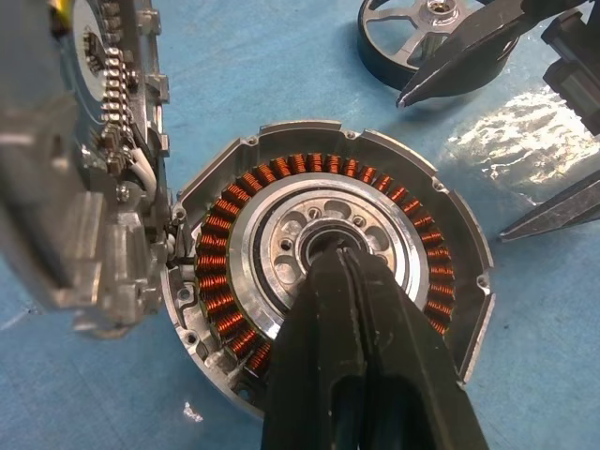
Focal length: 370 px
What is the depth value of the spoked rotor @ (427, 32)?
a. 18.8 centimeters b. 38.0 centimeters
a
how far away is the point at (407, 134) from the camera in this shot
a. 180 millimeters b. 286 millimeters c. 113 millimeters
a
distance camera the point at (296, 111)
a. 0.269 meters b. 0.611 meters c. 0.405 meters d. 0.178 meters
d
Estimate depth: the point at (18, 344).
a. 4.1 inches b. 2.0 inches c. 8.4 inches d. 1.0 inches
a
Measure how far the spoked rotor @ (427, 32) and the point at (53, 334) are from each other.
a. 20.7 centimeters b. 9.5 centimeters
a
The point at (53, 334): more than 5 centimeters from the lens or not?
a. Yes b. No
a
